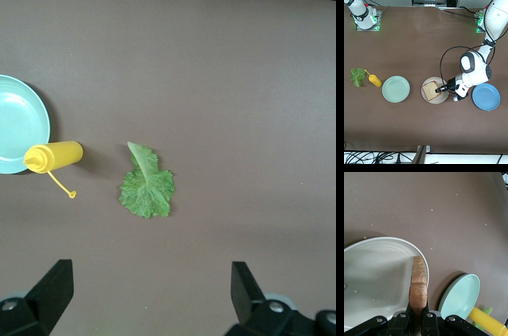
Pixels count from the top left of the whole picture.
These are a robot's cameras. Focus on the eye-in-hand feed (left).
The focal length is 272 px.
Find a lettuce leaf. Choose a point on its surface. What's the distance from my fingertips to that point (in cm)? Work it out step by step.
Where the fingertips would meet: pixel (154, 267), depth ≈ 16.4 cm
Lettuce leaf: pixel (147, 182), depth ≈ 55.7 cm
Ahead = object depth - fingertip depth = 55.7 - 16.4 = 39.3 cm
Right of the fingertips ≈ -4.1 cm
Down from the fingertips ≈ -3.1 cm
Distance = sqrt(ahead^2 + right^2 + down^2) = sqrt(39.3^2 + (-4.1)^2 + (-3.1)^2) = 39.6 cm
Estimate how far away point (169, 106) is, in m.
0.552
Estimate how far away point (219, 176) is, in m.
0.573
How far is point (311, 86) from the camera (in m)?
0.537
